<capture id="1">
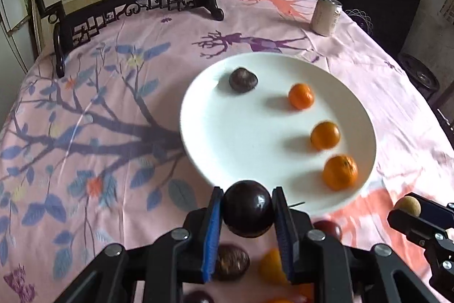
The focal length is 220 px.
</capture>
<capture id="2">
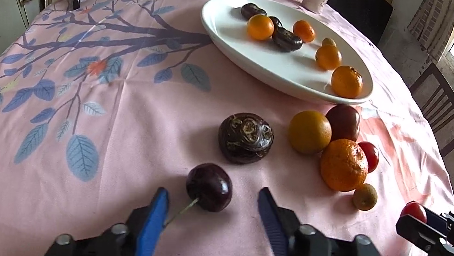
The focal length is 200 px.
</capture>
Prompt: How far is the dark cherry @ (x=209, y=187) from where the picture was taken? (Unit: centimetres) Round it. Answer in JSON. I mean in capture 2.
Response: {"result_cm": 11}

